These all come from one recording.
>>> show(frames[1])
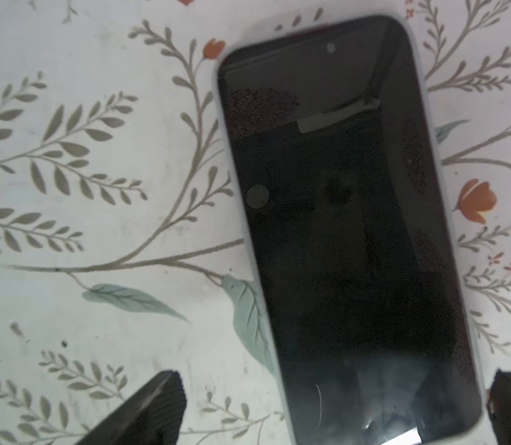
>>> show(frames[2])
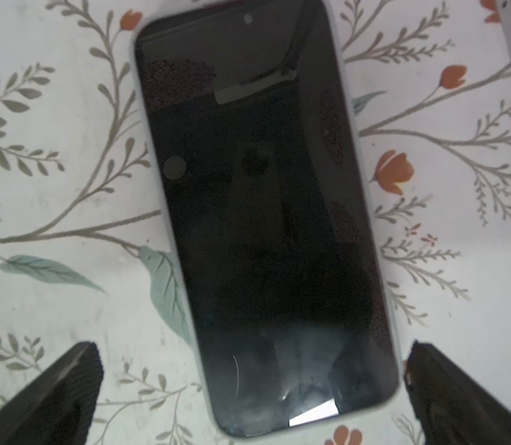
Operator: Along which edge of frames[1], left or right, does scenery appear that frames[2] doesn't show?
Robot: left
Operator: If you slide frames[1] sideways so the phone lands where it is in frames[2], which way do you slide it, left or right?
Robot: left
